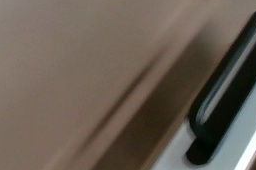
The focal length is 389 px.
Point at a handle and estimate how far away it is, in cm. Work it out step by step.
Location: (236, 86)
Opposite edges: (214, 72), (249, 93)
Span in the image = √((249 - 214)² + (93 - 72)²) = 41 px
Physical span ≈ 3.7 cm
Depth = focal length × physical span / span in the image = 389 × 3.7 / 41 = 35.1 cm
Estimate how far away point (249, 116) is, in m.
0.326
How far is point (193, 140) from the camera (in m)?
0.343
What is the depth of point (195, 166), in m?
0.320
